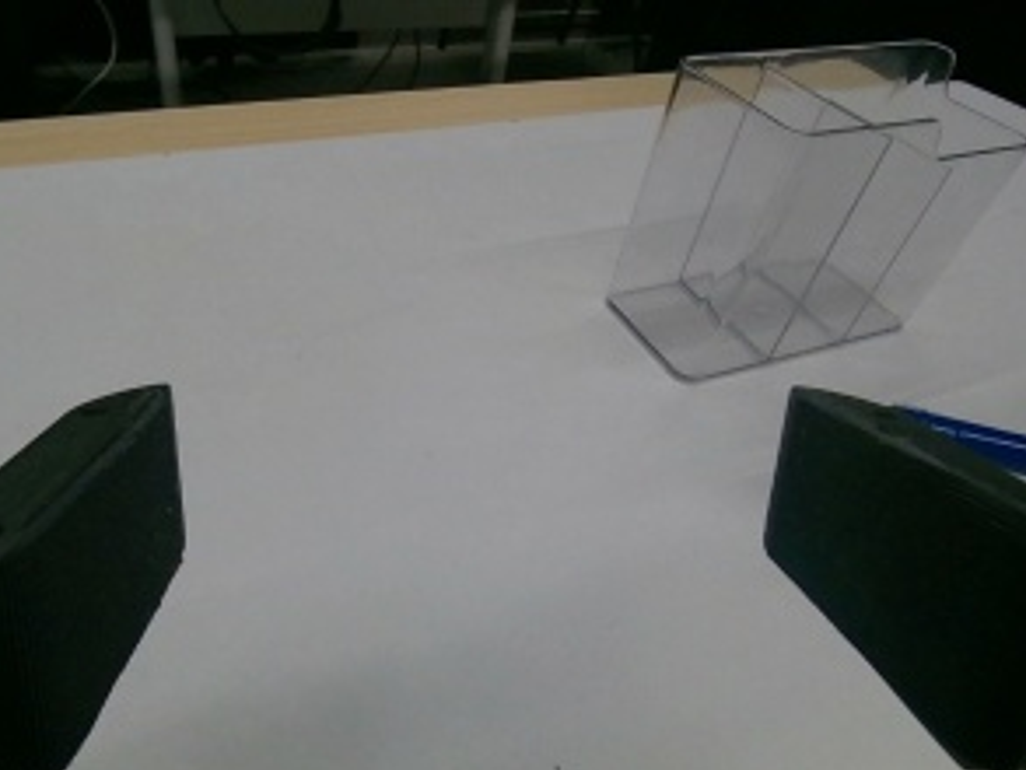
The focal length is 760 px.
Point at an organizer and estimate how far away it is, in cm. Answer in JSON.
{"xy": [828, 173], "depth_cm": 23.8}
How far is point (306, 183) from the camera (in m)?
0.376
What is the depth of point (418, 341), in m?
0.297
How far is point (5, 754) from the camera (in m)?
0.069
